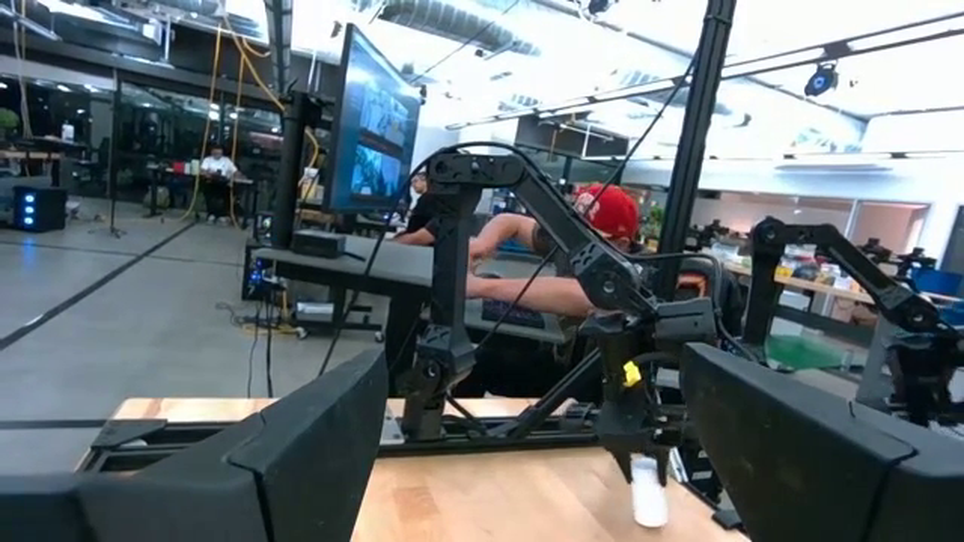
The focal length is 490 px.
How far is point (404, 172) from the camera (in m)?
1.602
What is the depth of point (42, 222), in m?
5.368
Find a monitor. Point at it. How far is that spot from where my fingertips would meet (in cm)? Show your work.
Where the fingertips would meet: at (530, 360), depth ~ 11.0 cm
Monitor: at (380, 103), depth ~ 131.1 cm
Forward = object depth - fingertip depth = 131.1 - 11.0 = 120.1 cm
Right of the fingertips ~ -29.4 cm
Down from the fingertips ~ -48.4 cm
Distance = sqrt(forward**2 + right**2 + down**2) = sqrt(120.1**2 + (-29.4)**2 + (-48.4)**2) = 132.8 cm
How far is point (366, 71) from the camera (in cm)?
119.2
